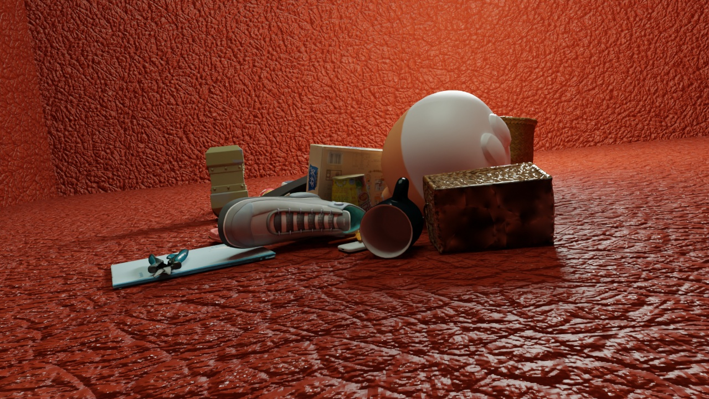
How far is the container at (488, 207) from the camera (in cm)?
80.6
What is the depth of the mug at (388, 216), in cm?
80.7
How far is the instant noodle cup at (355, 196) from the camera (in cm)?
104.3
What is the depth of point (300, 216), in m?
0.845
